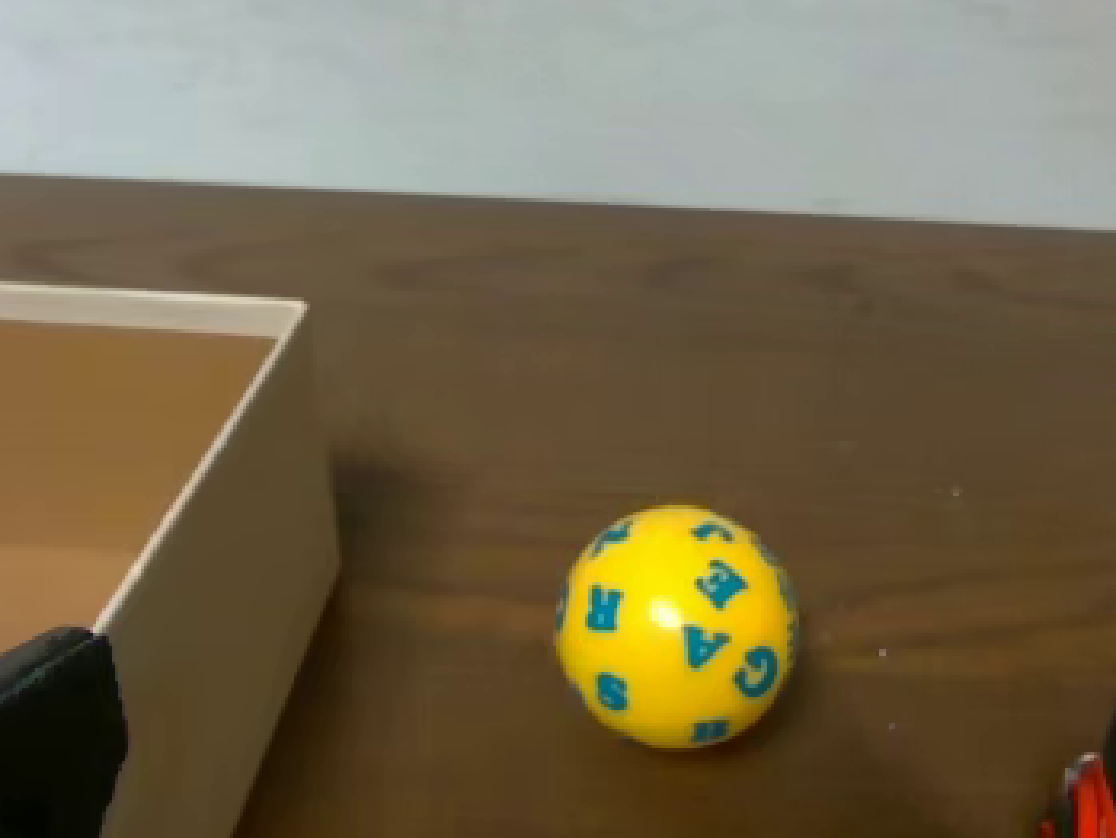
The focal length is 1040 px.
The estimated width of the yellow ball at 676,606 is 0.062m.
